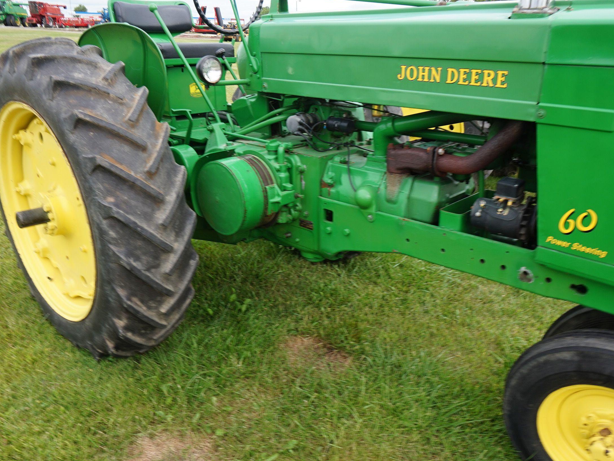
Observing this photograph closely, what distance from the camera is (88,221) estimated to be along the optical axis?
7.48ft

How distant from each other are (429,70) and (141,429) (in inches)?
71.5

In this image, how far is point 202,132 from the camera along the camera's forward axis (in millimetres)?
3115

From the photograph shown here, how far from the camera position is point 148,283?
2.18 m

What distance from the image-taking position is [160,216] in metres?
2.19

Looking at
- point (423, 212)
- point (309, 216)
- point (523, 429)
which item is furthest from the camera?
point (309, 216)

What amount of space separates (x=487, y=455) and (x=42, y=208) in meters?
2.20

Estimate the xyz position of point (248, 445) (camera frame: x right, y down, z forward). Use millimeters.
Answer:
(-230, 841, 2124)

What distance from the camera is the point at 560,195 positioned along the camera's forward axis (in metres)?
1.76

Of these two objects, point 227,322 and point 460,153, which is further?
point 227,322

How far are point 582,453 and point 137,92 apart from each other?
225 cm

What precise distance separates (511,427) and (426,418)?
0.37 m

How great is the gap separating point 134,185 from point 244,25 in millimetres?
1421

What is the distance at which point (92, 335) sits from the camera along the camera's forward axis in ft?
8.06

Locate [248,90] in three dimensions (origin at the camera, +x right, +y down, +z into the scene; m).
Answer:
(-0.31, -0.76, 2.96)

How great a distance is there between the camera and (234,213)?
255 cm

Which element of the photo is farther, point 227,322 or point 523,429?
point 227,322

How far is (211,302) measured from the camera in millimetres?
3000

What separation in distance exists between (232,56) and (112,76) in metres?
1.65

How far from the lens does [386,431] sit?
7.14ft

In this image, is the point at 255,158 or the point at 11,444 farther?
the point at 255,158

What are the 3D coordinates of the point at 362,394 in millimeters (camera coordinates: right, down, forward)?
(245, 718, 2366)

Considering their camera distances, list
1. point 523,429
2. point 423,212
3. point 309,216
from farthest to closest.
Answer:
point 309,216, point 423,212, point 523,429
